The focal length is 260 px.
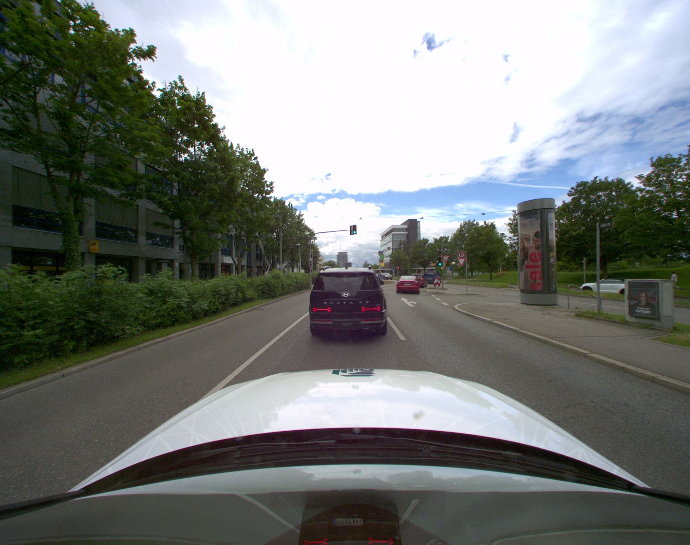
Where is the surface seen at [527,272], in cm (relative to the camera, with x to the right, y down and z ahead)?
(831, 7, 1206)

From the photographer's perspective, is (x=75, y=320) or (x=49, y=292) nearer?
(x=49, y=292)

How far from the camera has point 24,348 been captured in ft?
14.3

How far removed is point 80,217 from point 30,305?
920 cm

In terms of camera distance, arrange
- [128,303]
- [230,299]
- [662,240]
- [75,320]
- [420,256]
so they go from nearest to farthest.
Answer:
[75,320] → [128,303] → [230,299] → [662,240] → [420,256]

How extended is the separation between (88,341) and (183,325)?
2638mm

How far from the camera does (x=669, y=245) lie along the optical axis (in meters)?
21.7

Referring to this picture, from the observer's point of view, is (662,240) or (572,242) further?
(572,242)

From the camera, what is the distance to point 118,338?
635 centimetres

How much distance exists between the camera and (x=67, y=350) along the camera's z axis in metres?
5.05

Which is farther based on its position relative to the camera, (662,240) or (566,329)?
(662,240)

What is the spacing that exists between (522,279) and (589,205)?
90.6 ft

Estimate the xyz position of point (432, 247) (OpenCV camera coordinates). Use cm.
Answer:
(1900, -546, 5962)

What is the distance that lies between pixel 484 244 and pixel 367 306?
144 feet

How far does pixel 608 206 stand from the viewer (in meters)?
30.1

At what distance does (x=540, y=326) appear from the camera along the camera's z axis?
265 inches

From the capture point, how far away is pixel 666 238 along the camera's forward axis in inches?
811

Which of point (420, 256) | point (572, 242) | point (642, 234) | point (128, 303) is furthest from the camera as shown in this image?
point (420, 256)

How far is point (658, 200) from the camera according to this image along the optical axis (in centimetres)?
2026

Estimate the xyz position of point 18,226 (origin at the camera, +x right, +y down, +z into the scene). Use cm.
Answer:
(-1558, -208, 1213)

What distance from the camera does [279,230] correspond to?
40.1 m

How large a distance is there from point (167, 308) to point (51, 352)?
9.74ft

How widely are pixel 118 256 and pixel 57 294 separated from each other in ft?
60.3
